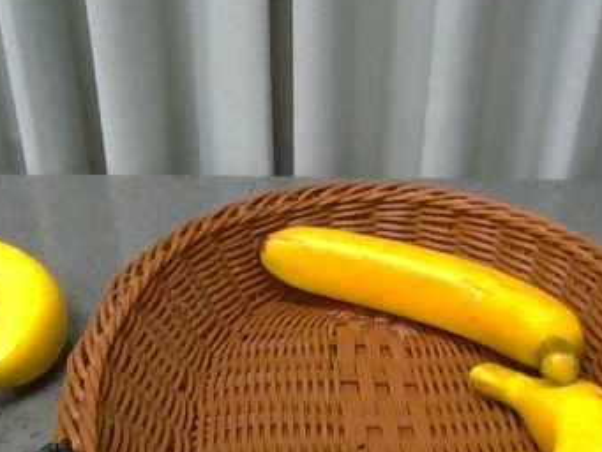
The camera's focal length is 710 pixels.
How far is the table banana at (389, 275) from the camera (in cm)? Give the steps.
Actual size ≈ 17.5 cm
Opposite edges: (273, 233), (582, 345)
Apparent size = sqrt((582 - 273)^2 + (345 - 233)^2) = 329 px
Depth = focal length * actual size / apparent size = 710 * 17.5 / 329 = 37.8 cm
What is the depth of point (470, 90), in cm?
60.8
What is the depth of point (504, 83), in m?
0.628
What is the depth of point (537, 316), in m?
0.329
